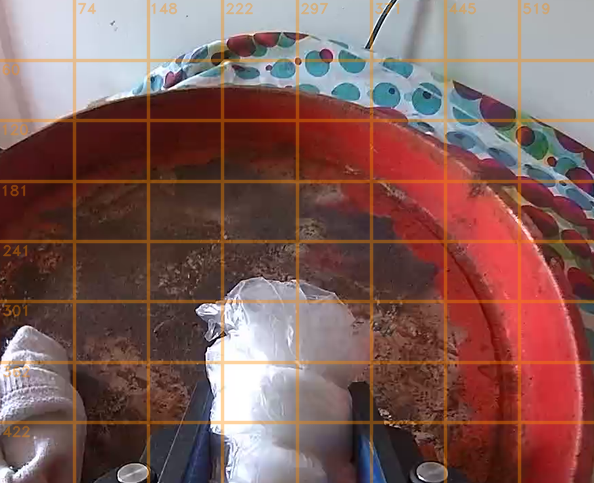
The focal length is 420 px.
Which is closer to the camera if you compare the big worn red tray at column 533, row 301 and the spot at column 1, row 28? big worn red tray at column 533, row 301
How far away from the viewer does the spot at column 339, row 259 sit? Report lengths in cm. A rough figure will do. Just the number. 20
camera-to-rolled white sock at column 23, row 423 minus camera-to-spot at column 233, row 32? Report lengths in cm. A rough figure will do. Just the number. -38
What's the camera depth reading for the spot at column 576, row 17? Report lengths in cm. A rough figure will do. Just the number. 26
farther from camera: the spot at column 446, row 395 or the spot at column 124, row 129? spot at column 124, row 129
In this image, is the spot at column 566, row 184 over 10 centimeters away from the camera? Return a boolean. True
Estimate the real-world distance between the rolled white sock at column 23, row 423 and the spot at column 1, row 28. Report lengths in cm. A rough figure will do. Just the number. 113
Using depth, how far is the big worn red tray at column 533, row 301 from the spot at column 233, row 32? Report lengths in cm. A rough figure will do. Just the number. 47
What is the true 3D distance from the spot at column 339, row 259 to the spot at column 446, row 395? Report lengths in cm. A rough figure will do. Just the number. 8
